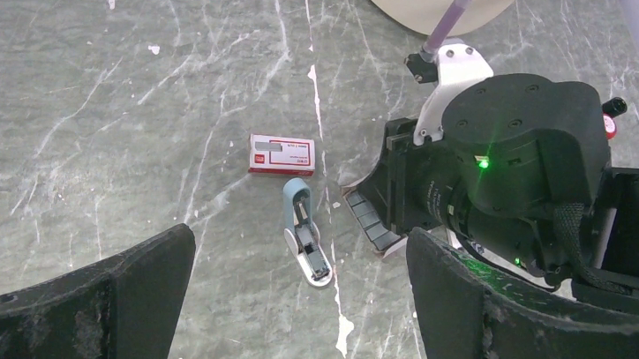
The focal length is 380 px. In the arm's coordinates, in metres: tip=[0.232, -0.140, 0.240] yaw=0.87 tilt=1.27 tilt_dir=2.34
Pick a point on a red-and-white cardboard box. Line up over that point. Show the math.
Red-and-white cardboard box: at (282, 155)
Where the gripper would land: (235, 291)
Gap right in the image ≈ 0.036 m
Gap up in the image ≈ 0.136 m
Image right, in the arm's axes = (cos(yaw), sin(yaw)) = (cos(0.87), sin(0.87)) = (0.645, 0.764)
Image up, in the arm's axes = (-sin(yaw), cos(yaw)) = (-0.764, 0.645)
Move = gap right * image right + gap up * image up = 0.036 * (0.645, 0.764) + 0.136 * (-0.764, 0.645) = (-0.081, 0.115) m
Target = tip + move = (0.232, -0.140) + (-0.081, 0.115) = (0.151, -0.025) m
Distance to move = sqrt((-0.081)^2 + 0.115^2) = 0.141 m
Already lined up (within 0.02 m)? 0.141 >= 0.02, so no
